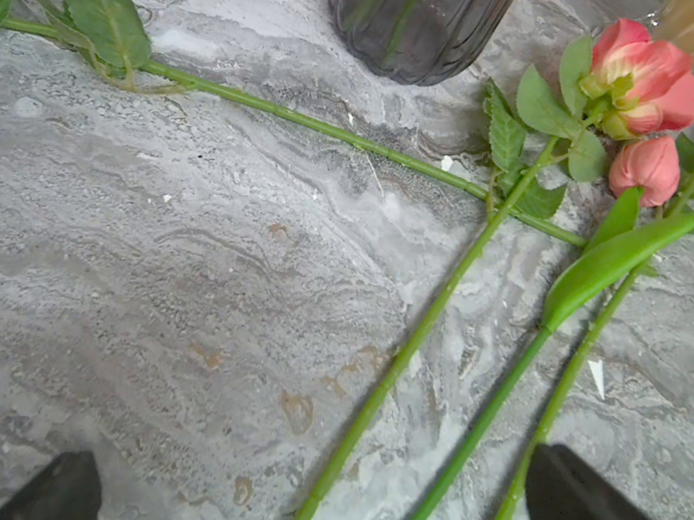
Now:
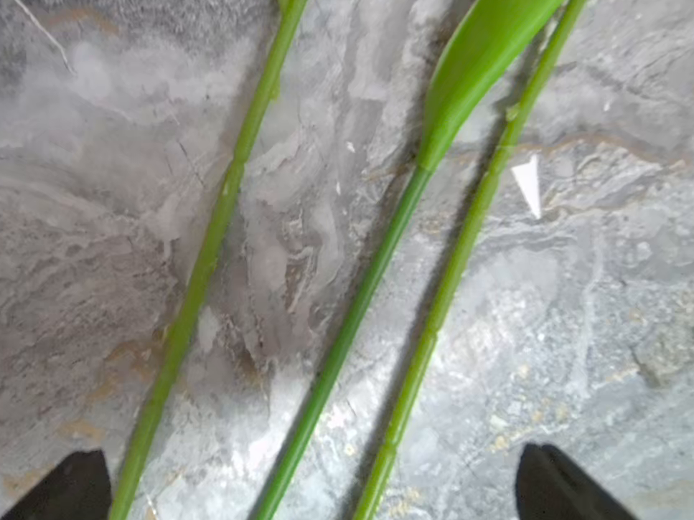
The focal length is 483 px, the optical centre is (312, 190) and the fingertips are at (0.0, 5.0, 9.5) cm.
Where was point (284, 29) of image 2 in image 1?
[488, 229]
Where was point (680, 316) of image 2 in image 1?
[693, 518]
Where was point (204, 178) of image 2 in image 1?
[430, 281]
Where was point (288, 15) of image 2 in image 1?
[492, 224]
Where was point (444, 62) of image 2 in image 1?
[558, 283]
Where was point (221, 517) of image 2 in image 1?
[394, 498]
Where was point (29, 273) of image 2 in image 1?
[336, 282]
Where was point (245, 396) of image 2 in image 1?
[426, 419]
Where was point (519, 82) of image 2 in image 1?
[593, 315]
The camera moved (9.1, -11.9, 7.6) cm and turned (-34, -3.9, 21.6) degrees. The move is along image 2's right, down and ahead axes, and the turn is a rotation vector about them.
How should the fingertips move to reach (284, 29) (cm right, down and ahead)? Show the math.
In image 1: (488, 229)
Lens distortion: small
Without the rotation = (488, 229) rotated by (34, 3.9, -21.6) degrees = (505, -177)
Shift in x = 505 - 284 = 221 px
Pixels from centre = 505 - 312 = 193 px
Depth = (focal length * move right - pixels from centre * move ahead) / shift = (483 * 9.1 - 193 * 7.6) / 221 = (4395.3 - 1466.8) / 221 = 2928.5 / 221 = 13.3 cm
Right of the camera ~ -0.8 cm
Down from the camera ~ -4.2 cm
From the fingertips = (right, down, depth) - fingertips = (-0.8, -4.2, 13.3) - (0.0, 5.0, 9.5) = (-0.8, -9.2, 3.8) cm
Between the fingers? no
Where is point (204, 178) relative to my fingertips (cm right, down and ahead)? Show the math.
In image 1: (430, 281)
Lens distortion: small
Without the rotation = (430, 281) rotated by (34, 3.9, -21.6) degrees = (449, -79)
Shift in y = -79 - 178 = -257 px
Pixels from centre = -79 - 190 = -269 px
Depth = (focal length * move down - pixels from centre * move ahead) / shift = (483 * (-11.9) - (-269) * 7.6) / (-257) = (-5747.7 - (-2044.4)) / (-257) = -3703.3 / (-257) = 14.4 cm
Right of the camera = (x - centre x) * depth / focal length = (204 - 312) * 14.4 / 483 = -3.2 cm
Down from the camera = (y - centre y) * depth / focal length = (178 - 190) * 14.4 / 483 = -0.4 cm
From the fingertips = (right, down, depth) - fingertips = (-3.2, -0.4, 14.4) - (0.0, 5.0, 9.5) = (-3.2, -5.4, 4.9) cm
Between the fingers? no
